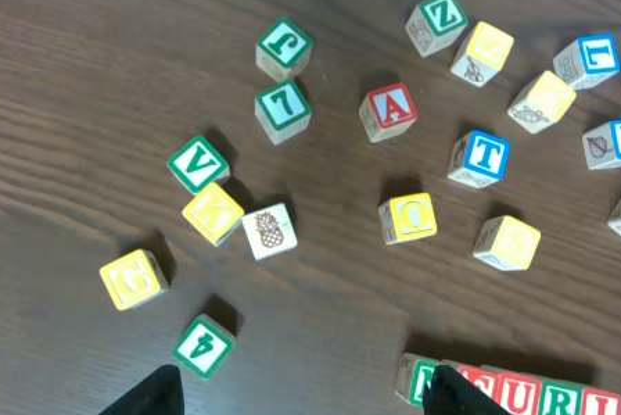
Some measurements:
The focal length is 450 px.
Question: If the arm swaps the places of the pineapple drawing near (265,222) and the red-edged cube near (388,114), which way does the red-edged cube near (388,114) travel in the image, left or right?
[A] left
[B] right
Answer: [A]

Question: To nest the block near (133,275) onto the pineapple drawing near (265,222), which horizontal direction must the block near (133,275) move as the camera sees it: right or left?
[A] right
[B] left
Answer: [A]

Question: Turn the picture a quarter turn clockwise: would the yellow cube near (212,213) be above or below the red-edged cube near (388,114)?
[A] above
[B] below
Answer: [A]

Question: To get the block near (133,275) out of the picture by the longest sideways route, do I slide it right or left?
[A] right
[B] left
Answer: [A]

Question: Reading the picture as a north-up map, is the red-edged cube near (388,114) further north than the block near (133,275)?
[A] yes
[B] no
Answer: [A]

